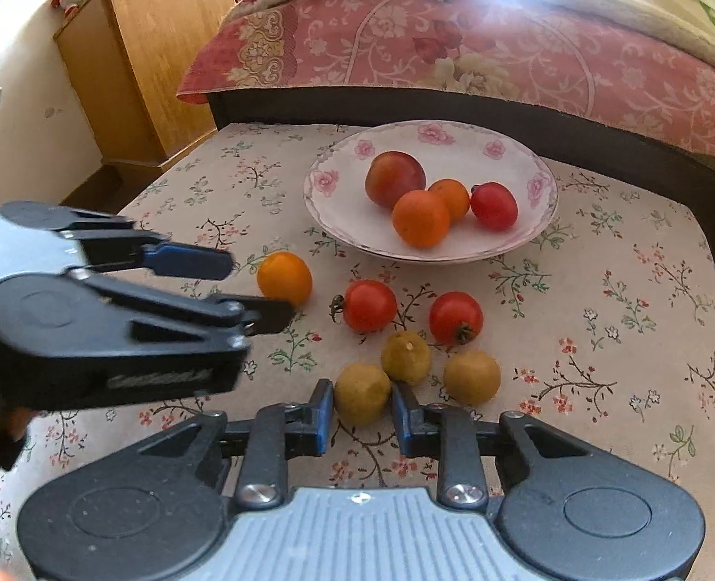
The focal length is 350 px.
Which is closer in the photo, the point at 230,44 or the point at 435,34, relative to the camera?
the point at 435,34

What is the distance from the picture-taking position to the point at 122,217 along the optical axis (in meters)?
0.16

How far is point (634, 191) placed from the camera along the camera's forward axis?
241 mm

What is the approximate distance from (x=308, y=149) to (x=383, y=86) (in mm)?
103

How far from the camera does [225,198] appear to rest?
0.31 meters

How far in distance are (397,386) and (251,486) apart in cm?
8.1

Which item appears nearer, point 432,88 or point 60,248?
point 60,248

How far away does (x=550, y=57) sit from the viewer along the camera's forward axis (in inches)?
8.93

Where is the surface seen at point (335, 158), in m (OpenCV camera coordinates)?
(-0.018, -0.107, 0.273)

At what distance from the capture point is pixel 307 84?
0.35m

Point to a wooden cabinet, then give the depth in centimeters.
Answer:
[134, 63], 53.1 centimeters

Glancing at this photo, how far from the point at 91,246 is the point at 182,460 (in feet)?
0.37

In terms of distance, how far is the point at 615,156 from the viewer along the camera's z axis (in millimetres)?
246

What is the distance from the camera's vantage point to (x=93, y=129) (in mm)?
795

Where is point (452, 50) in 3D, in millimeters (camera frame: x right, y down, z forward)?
(88, -229, 268)

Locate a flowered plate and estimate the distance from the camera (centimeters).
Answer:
[343,205], 25.4 centimeters

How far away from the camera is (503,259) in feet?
0.71

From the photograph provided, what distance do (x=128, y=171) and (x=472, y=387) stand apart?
110.3cm

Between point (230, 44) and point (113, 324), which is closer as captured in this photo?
point (113, 324)
